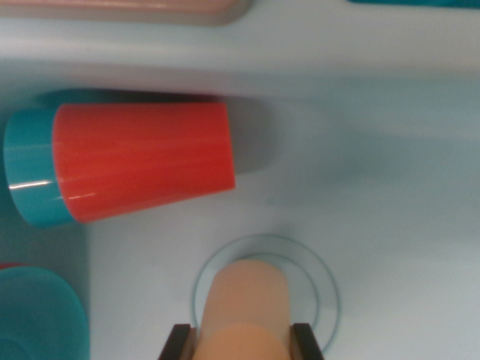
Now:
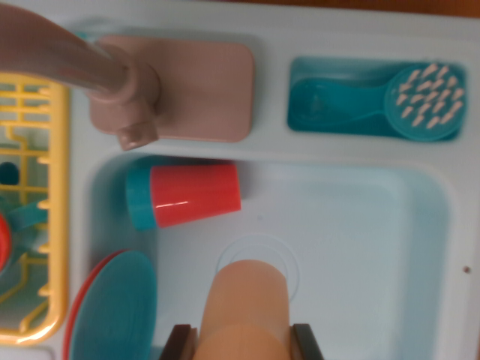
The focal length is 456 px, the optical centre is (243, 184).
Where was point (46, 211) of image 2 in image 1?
out of view
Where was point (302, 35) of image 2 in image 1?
out of view
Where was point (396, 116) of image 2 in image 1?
out of view
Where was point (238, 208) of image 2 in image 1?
[231, 187]
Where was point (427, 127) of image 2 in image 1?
out of view
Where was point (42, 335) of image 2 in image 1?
out of view
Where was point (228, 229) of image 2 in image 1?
[213, 225]
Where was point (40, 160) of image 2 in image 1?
out of view
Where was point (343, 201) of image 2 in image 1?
[417, 174]
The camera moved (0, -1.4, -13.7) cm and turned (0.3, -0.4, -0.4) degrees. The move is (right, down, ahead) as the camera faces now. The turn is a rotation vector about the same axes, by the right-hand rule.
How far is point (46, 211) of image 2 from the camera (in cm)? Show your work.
Same point in image 1: out of view, so can't triangulate
Depth by eye: about 28.7 cm
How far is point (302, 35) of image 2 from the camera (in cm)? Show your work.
Same point in image 1: out of view, so can't triangulate
Depth by eye: about 24.1 cm
